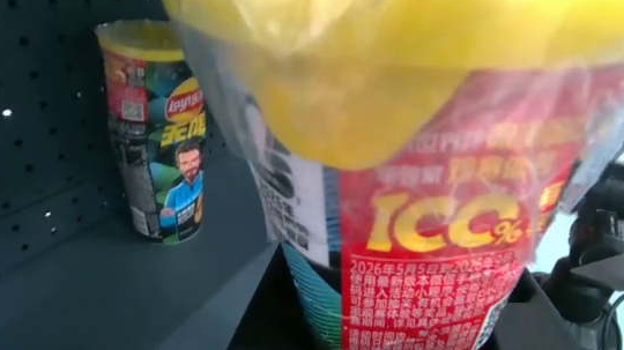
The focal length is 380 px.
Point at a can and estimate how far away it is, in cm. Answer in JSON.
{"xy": [154, 91], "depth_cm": 28.5}
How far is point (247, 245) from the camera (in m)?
0.41
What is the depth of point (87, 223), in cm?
37.2
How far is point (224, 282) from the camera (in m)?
0.37
